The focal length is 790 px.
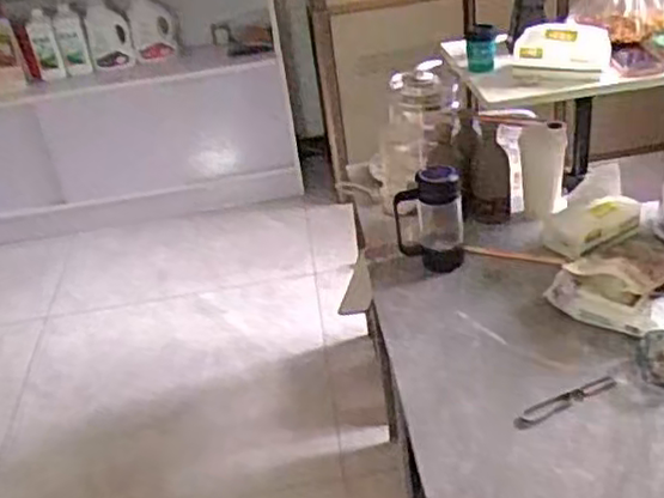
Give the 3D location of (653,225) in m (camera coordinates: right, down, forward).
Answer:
(0.571, -0.041, 1.399)

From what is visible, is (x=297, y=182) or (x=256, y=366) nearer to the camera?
(x=256, y=366)

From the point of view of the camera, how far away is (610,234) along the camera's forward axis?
4.466ft

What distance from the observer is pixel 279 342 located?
2.051 metres

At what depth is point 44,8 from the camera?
95.39 inches

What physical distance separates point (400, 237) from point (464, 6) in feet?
3.783

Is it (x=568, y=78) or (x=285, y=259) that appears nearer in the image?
(x=568, y=78)

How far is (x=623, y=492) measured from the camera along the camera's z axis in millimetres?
964

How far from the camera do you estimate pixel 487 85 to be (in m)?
1.406

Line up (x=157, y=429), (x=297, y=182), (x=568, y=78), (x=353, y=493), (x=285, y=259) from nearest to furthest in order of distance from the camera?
(x=568, y=78) < (x=353, y=493) < (x=157, y=429) < (x=285, y=259) < (x=297, y=182)

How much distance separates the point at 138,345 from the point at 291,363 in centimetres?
39.4

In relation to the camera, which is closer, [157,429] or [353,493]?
[353,493]

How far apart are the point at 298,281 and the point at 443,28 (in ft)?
2.892

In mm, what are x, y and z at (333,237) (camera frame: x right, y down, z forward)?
(4, -35, 2450)

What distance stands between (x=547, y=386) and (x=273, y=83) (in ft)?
5.901

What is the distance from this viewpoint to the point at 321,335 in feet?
6.806

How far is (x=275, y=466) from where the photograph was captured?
1818 mm

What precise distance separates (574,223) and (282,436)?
2.903ft

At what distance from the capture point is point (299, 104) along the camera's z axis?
2852 millimetres

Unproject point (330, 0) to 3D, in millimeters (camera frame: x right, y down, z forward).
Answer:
(-3, -726, 2323)

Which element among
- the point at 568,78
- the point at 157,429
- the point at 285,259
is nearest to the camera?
the point at 568,78

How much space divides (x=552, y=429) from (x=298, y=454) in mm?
894

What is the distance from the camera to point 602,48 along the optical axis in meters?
1.379
